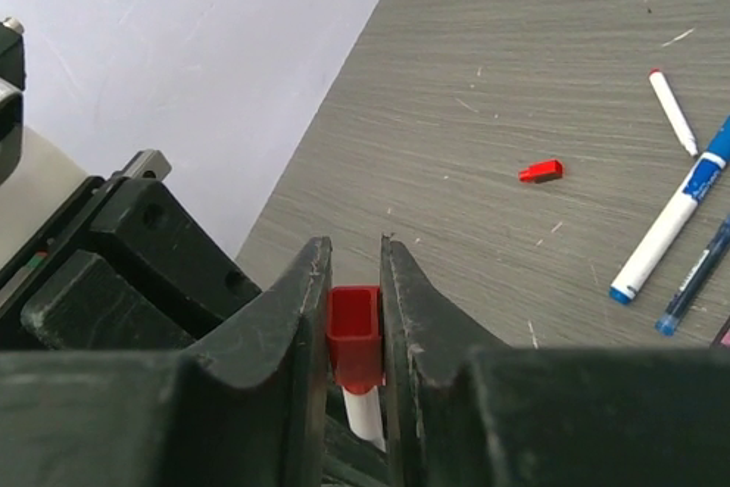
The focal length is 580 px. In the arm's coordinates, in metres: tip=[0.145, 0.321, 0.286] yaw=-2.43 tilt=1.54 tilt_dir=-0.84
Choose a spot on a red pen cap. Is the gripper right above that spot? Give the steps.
Red pen cap: pixel (353, 328)
Where the gripper would land: (686, 447)
Offset right in the image: about 0.013 m, after correcting for the viewing angle (in raw pixels, the point is left of the landing spot)
Offset up in the image: about -0.030 m, after correcting for the viewing angle (in raw pixels, the point is above the landing spot)
Image right, in the arm's axes = (cos(yaw), sin(yaw)) = (cos(-2.43), sin(-2.43)) = (-0.757, -0.653)
Image up, in the arm's axes = (-sin(yaw), cos(yaw)) = (0.653, -0.757)
Move = offset right * image right + offset up * image up = 0.013 * (-0.757, -0.653) + (-0.030) * (0.653, -0.757) = (-0.029, 0.014) m
New position = tip + move = (0.145, 0.321) + (-0.029, 0.014) = (0.116, 0.335) m
Distance to move = sqrt((-0.029)^2 + 0.014^2) = 0.032 m
Lined up (within 0.02 m)? 0.032 >= 0.02, so no
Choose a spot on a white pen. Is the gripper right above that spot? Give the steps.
White pen: pixel (667, 99)
Where the gripper would land: (686, 447)
Offset right in the image: about 0.064 m, after correcting for the viewing angle (in raw pixels, the point is left of the landing spot)
Offset up in the image: about 0.220 m
Image right, in the arm's axes = (cos(yaw), sin(yaw)) = (cos(-2.43), sin(-2.43)) = (-0.757, -0.653)
Image up, in the arm's axes = (-sin(yaw), cos(yaw)) = (0.653, -0.757)
Move = offset right * image right + offset up * image up = 0.064 * (-0.757, -0.653) + 0.220 * (0.653, -0.757) = (0.095, -0.208) m
New position = tip + move = (0.145, 0.321) + (0.095, -0.208) = (0.240, 0.113) m
Distance to move = sqrt(0.095^2 + (-0.208)^2) = 0.229 m
Lined up (within 0.02 m)? 0.229 >= 0.02, so no
